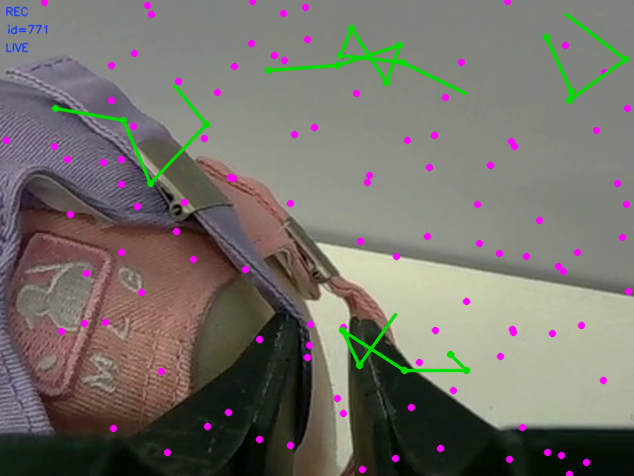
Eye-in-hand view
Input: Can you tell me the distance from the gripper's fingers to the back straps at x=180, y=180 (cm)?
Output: About 4.3cm straight-line.
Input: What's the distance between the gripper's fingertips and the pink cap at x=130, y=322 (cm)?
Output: It's 4.4cm.
